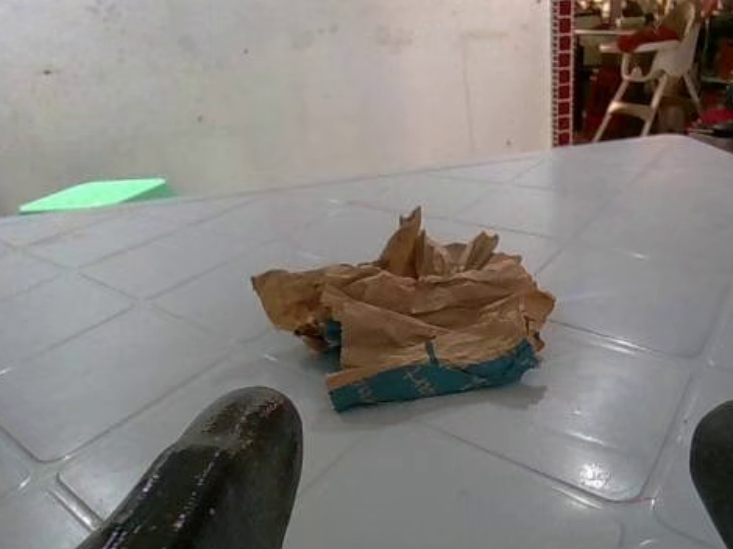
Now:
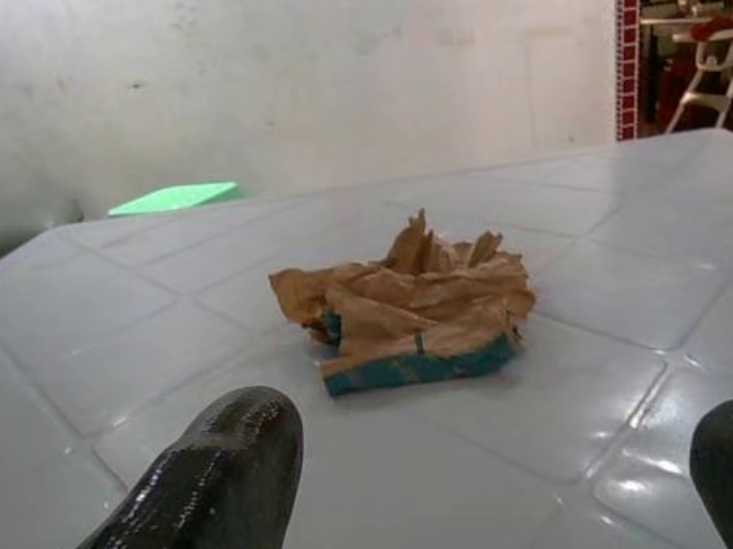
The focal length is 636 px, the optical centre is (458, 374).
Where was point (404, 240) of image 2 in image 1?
[399, 240]
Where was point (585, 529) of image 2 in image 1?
out of view
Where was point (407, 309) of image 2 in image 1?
[410, 315]
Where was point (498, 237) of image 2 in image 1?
[494, 238]
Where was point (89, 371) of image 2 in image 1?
[40, 386]
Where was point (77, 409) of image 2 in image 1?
[31, 431]
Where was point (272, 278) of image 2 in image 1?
[254, 280]
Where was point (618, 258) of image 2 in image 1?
[611, 261]
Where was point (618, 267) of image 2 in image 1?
[614, 270]
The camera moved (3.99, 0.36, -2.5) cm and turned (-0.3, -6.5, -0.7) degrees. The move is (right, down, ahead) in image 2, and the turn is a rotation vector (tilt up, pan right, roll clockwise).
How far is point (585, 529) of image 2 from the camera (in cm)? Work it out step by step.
Same point in image 1: out of view, so can't triangulate
Depth by eye: about 21.2 cm
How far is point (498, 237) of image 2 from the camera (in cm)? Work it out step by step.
Same point in image 1: (494, 238)
Lens distortion: small
Without the rotation = (494, 238) rotated by (0.3, 6.5, 0.7) degrees = (569, 234)
Parallax in x = 569 - 498 = 71 px
Pixels from centre = 569 - 458 = 111 px
Depth = (focal length * move right - pixels from centre * move ahead) / parallax = (636 * 3.99 - 111 * (-2.5)) / 71 = (2537.64 - (-277.5)) / 71 = 2815.14 / 71 = 39.6 cm
